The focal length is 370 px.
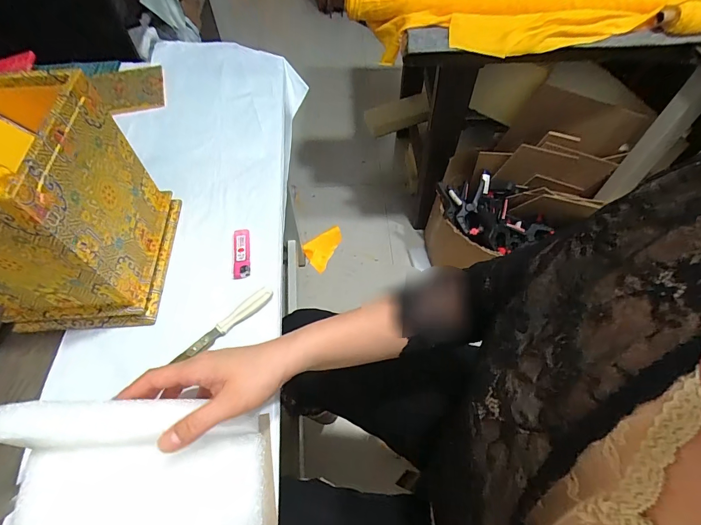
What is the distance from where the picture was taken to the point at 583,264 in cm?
27.2

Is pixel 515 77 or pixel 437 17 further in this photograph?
pixel 515 77

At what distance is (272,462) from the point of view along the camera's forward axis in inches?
15.29

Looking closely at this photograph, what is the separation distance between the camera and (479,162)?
1089mm

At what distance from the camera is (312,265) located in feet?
4.407

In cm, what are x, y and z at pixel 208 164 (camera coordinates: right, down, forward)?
(-23.1, -15.9, 60.7)

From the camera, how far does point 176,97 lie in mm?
705

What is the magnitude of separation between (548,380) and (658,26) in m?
0.886

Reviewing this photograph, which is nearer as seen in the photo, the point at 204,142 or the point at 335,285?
the point at 204,142

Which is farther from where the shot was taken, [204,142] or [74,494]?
[204,142]

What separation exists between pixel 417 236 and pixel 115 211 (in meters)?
1.131

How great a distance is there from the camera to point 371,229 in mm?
1375

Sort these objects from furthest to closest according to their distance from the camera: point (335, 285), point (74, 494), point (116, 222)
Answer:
point (335, 285)
point (116, 222)
point (74, 494)

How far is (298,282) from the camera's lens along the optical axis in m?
1.333

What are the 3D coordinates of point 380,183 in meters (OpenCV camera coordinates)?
(0.143, -0.379, 1.788)

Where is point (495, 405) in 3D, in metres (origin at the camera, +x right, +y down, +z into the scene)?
(0.113, 0.111, 0.291)

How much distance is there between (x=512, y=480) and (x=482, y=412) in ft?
0.183

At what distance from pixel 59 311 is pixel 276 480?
1.058 feet

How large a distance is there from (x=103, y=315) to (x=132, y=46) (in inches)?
42.56

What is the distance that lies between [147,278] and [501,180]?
970mm

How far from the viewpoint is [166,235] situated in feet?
1.723

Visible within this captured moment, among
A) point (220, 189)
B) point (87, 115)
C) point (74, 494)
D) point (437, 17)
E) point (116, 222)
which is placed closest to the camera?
point (74, 494)

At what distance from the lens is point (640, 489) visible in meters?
0.176
